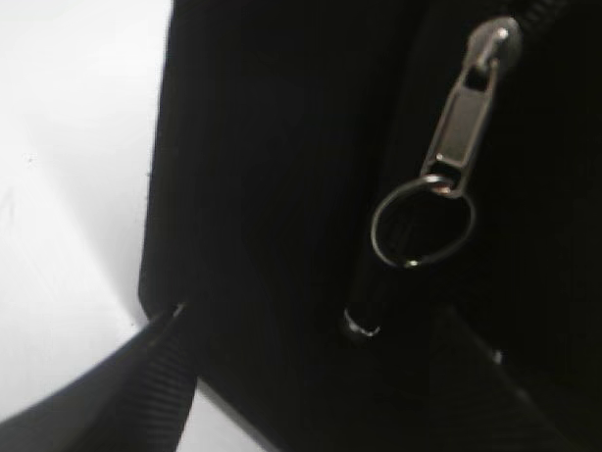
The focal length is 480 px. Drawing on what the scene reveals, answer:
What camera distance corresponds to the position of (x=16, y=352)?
0.568 ft

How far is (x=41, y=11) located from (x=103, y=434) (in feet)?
1.07

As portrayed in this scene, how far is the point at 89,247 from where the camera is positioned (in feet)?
0.67

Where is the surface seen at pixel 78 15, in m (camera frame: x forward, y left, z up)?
(0.319, 0.147, 0.140)

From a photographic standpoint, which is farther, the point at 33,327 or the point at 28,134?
the point at 28,134

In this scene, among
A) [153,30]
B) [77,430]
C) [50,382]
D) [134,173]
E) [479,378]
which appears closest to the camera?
[77,430]

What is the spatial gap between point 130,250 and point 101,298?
0.02 meters

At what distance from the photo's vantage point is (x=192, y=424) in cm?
16.5

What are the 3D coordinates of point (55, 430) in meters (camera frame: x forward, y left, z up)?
(0.069, 0.034, -0.029)

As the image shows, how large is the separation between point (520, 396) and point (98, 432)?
0.212 feet

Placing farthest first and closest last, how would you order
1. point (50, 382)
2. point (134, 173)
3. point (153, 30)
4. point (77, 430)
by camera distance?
point (153, 30) → point (134, 173) → point (50, 382) → point (77, 430)

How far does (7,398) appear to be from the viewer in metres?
0.16

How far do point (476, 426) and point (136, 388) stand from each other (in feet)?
0.20

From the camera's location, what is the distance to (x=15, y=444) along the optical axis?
0.215ft

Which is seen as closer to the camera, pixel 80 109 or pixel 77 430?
pixel 77 430

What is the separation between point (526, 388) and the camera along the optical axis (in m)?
0.09

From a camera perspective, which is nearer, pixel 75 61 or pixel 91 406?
pixel 91 406

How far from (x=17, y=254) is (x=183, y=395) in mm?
125

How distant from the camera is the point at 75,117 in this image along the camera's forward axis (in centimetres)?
25.3

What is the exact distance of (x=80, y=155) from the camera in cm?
23.5

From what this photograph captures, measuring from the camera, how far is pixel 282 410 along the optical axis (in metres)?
0.16

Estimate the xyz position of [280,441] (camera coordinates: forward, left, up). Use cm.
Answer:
(16.7, 0.7, -7.3)
